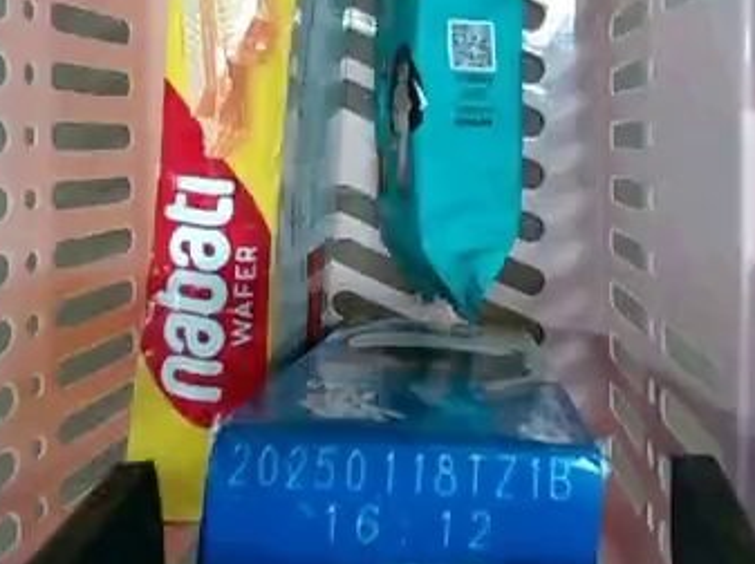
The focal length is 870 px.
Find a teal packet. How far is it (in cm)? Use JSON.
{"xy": [451, 1], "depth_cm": 24.7}
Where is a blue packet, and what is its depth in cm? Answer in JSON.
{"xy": [402, 527], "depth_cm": 12.5}
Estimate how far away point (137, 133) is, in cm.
28.6
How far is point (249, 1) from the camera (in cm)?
20.2
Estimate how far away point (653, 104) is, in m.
0.224
